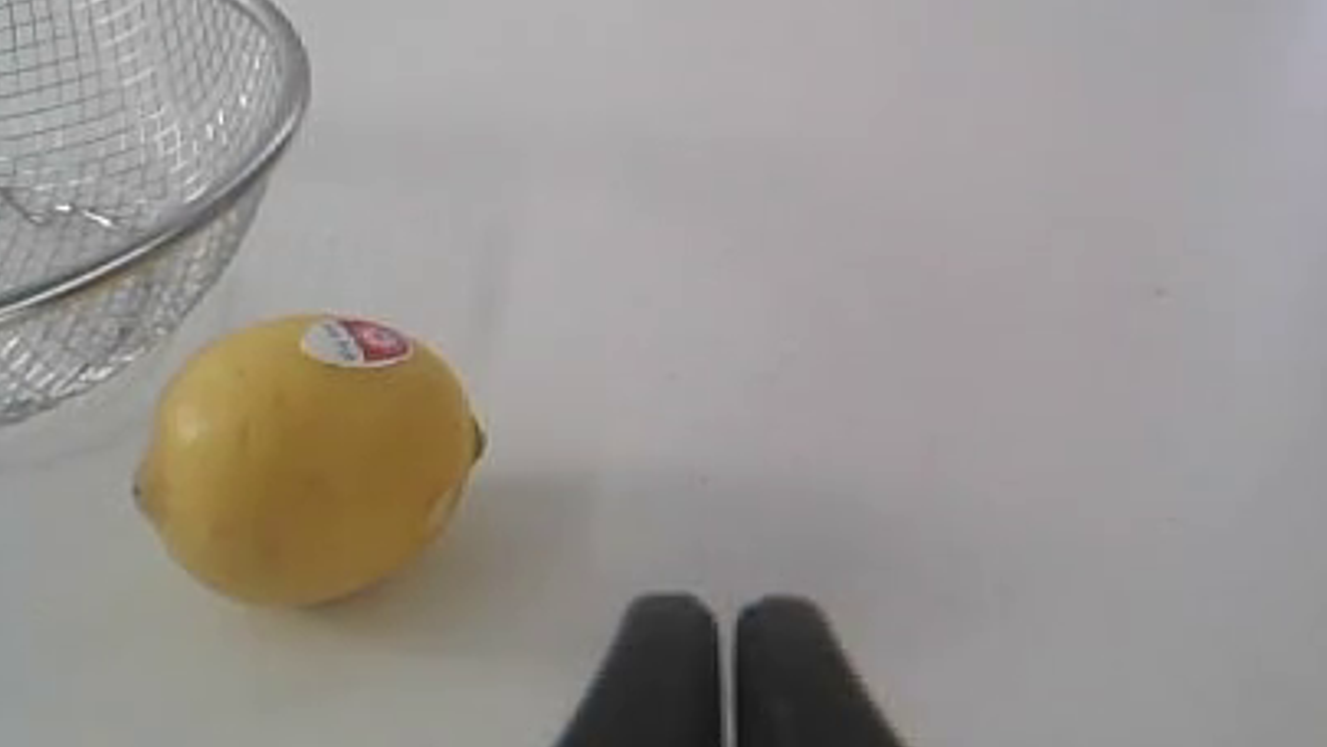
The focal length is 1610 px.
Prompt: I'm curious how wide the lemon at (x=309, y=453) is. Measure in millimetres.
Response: 63 mm

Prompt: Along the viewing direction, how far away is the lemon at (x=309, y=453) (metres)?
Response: 0.321 m

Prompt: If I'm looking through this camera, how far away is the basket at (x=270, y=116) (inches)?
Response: 15.5 in

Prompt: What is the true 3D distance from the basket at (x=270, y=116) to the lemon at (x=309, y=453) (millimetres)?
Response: 107 mm

